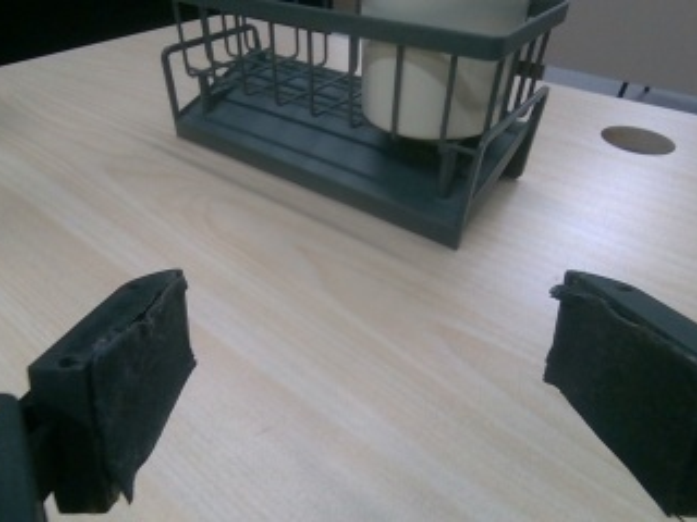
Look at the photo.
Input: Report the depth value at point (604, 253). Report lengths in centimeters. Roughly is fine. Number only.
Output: 25
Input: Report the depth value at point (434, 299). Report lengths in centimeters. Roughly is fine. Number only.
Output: 22
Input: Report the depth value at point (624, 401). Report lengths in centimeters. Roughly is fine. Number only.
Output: 8
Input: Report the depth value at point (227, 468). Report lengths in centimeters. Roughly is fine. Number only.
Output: 16
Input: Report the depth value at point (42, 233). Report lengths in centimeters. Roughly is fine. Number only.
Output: 25
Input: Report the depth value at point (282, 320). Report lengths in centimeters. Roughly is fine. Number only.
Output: 21
